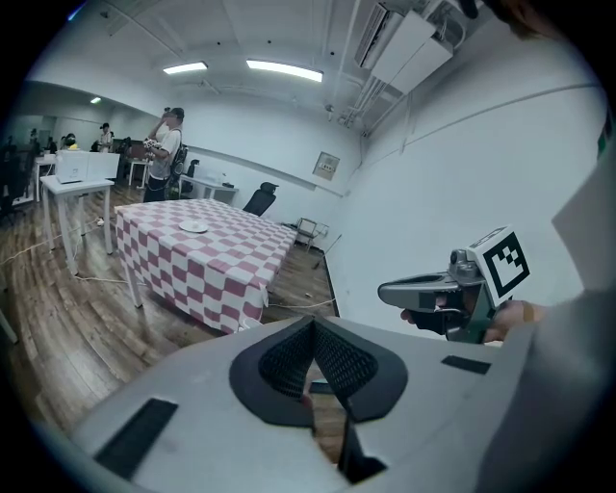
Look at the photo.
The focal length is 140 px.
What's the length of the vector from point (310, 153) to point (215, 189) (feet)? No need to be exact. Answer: Approximately 7 ft
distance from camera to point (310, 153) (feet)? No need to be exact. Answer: Approximately 10 ft
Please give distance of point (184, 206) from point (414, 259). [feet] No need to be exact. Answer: Approximately 5 ft
